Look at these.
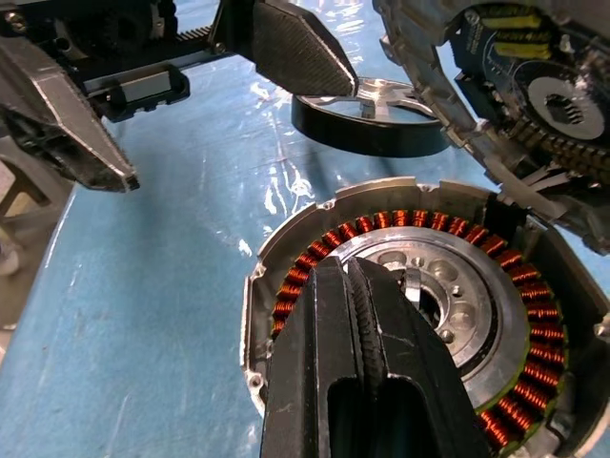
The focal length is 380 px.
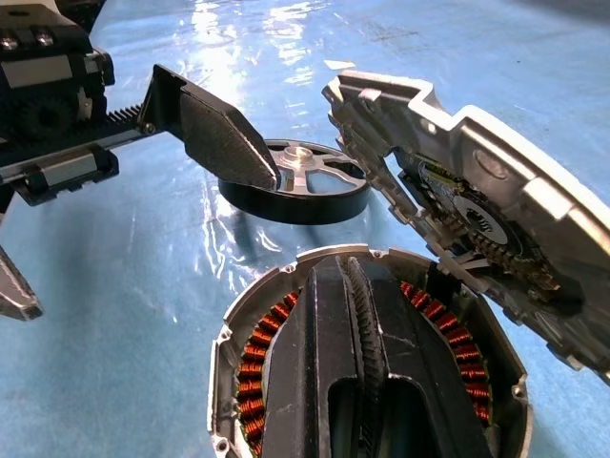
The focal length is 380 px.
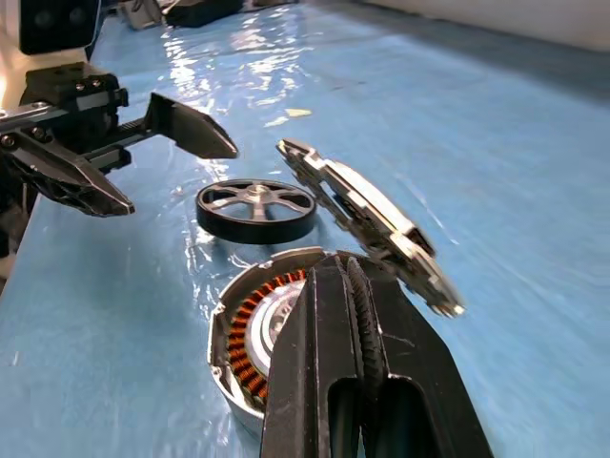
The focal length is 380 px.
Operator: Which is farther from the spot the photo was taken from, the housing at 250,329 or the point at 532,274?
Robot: point at 532,274
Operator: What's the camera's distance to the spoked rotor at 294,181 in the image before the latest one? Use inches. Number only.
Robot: 7.3
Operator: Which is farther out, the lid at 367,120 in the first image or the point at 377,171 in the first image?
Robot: point at 377,171 in the first image
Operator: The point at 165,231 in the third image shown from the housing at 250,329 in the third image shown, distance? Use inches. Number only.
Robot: 5.7
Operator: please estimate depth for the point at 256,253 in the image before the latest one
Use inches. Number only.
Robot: 7.7
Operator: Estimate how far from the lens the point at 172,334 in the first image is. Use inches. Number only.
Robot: 5.7
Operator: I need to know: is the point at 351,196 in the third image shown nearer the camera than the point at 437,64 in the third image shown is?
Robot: yep
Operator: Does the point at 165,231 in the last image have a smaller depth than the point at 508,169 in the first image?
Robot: nope
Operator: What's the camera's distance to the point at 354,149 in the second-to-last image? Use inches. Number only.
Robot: 4.2
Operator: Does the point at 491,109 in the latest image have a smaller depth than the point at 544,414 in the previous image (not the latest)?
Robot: nope
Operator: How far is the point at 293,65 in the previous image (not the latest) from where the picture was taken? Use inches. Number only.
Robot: 14.8
